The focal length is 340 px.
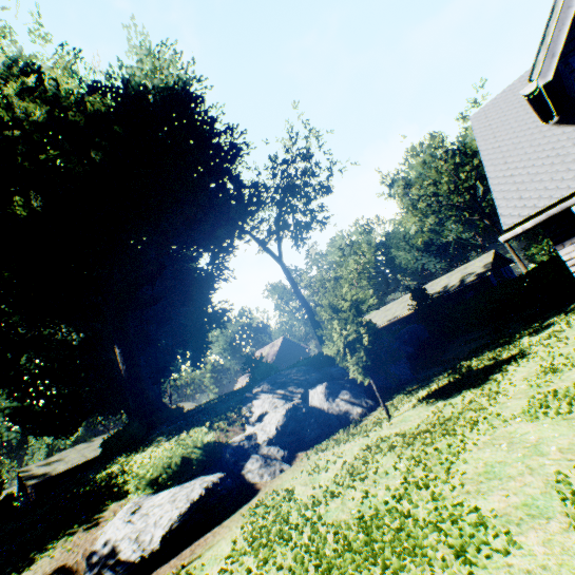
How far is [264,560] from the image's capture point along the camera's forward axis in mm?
6221

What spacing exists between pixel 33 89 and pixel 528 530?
31.4 metres

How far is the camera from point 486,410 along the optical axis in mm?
8189

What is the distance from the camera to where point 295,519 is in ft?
24.4

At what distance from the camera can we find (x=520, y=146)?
7.63m

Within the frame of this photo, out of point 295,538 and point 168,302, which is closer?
point 295,538

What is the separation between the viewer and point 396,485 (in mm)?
6761

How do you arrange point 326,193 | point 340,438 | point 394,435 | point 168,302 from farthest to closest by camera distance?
1. point 168,302
2. point 326,193
3. point 340,438
4. point 394,435

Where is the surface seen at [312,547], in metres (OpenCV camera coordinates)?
(0.45, 4.49, 6.02)

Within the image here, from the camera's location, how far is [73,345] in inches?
1310

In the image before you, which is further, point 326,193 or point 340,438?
point 326,193

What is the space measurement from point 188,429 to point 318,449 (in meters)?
6.72

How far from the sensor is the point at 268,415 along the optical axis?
14.1 m

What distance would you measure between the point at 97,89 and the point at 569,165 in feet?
84.1

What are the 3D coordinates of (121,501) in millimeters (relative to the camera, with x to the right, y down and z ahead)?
(-5369, 6950, 11463)

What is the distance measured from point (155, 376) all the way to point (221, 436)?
30587 millimetres

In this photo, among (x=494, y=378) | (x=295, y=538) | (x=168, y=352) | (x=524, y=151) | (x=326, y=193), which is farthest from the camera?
(x=168, y=352)

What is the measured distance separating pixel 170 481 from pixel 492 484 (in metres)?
9.44

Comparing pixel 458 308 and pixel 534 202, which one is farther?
pixel 458 308

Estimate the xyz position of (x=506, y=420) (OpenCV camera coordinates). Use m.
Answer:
(4.73, 2.84, 7.21)

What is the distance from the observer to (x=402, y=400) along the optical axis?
1357 centimetres

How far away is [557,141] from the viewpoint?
666cm

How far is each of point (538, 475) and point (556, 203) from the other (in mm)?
4421
